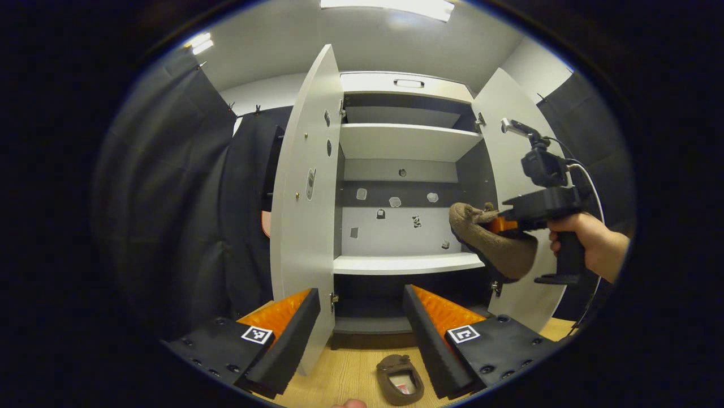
Looking through the camera, the point at x=439, y=172 is about 75 centimetres away.
The point at x=304, y=177 sits deeper in the scene than the point at x=469, y=318, by 17 centimetres.
The estimated depth of the point at x=433, y=109 from the camera is 61 centimetres.
The point at x=372, y=339 and the point at x=351, y=109 are 94 centimetres apart.
The Euclidean distance from the point at x=433, y=109 to the point at x=439, y=172 measures 32 centimetres.
The camera sees the point at x=281, y=307 at a depth of 11 centimetres.
Seen from the camera, the point at x=372, y=339 lies at a depth of 40 centimetres.
